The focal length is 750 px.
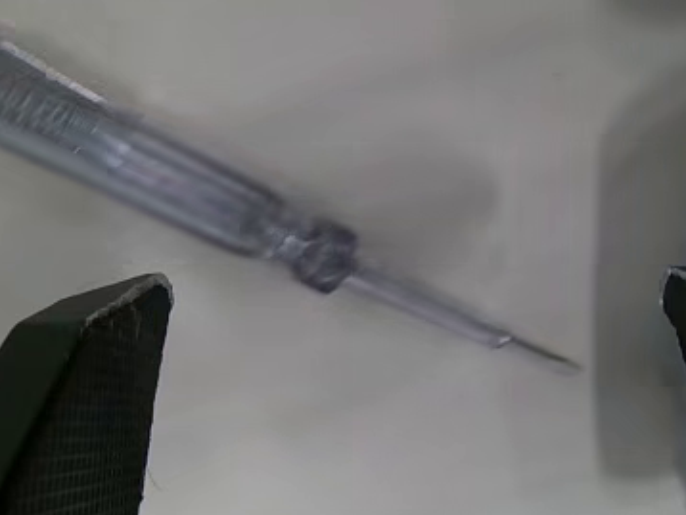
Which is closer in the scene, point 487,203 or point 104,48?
point 104,48

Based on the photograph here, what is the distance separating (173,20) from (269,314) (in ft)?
0.166

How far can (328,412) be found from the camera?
14.1cm

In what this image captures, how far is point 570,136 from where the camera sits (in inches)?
4.38

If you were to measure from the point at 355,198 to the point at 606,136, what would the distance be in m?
0.039

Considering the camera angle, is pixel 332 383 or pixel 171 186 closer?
pixel 171 186

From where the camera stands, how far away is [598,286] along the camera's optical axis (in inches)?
5.15

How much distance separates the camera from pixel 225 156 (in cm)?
10.7

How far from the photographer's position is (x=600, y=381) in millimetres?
147

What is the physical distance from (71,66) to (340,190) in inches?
1.62

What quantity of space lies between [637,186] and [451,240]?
0.031 meters

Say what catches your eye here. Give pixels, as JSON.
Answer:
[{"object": "clear-handled screwdriver", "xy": [140, 167]}]

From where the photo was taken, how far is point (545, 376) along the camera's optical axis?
144 mm

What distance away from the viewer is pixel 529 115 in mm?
109

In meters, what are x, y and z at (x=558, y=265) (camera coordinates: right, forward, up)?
(0.037, 0.127, -0.001)

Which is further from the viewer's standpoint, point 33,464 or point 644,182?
point 644,182

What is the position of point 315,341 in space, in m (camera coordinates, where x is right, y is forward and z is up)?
(-0.005, 0.129, -0.014)

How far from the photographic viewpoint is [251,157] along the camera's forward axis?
10.8cm
